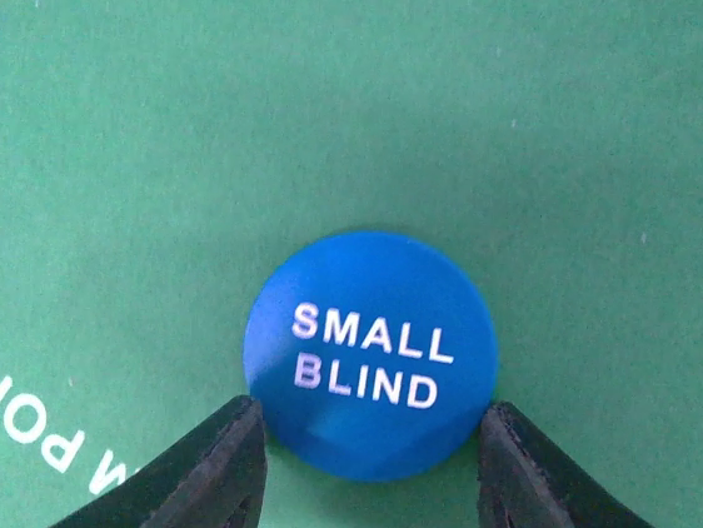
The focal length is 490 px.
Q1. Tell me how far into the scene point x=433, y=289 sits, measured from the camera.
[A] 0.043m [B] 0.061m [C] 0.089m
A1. C

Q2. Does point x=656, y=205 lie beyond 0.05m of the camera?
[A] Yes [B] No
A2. A

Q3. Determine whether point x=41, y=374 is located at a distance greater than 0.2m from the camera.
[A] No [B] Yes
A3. A

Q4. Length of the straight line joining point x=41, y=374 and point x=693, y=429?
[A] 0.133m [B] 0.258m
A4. A

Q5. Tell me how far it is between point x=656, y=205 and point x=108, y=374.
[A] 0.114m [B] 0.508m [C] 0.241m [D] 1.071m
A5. A

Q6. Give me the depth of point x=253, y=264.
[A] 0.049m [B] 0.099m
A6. B

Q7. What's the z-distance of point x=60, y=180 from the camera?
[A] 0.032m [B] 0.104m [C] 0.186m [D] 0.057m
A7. B

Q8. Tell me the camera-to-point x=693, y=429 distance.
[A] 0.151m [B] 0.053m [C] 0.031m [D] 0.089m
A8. D

